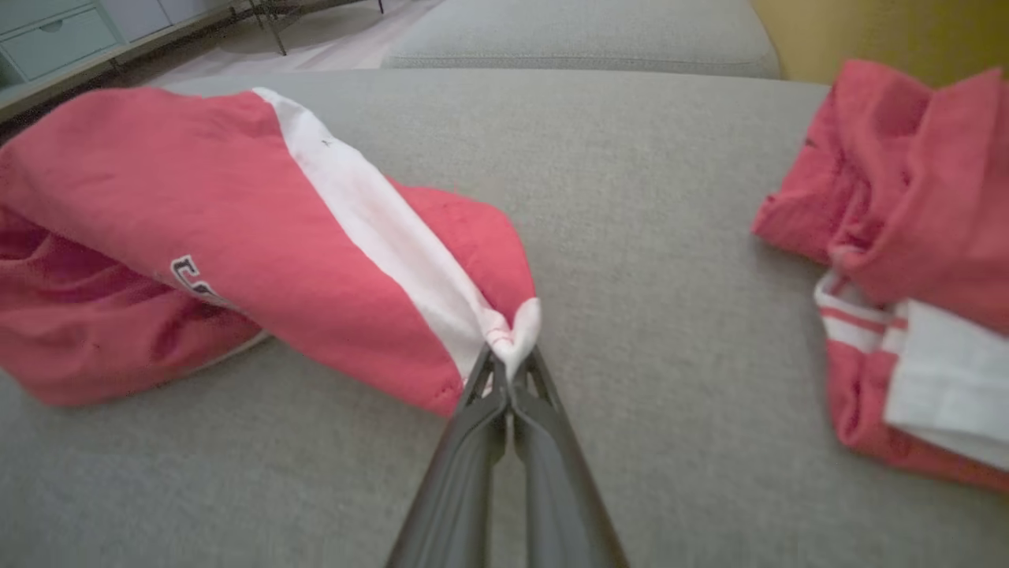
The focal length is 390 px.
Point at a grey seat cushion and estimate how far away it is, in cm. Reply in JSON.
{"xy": [674, 36], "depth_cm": 50.5}
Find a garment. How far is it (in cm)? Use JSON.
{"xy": [205, 226], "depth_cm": 14.3}
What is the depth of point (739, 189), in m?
0.192
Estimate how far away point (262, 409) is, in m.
0.146
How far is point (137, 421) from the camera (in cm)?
15.0
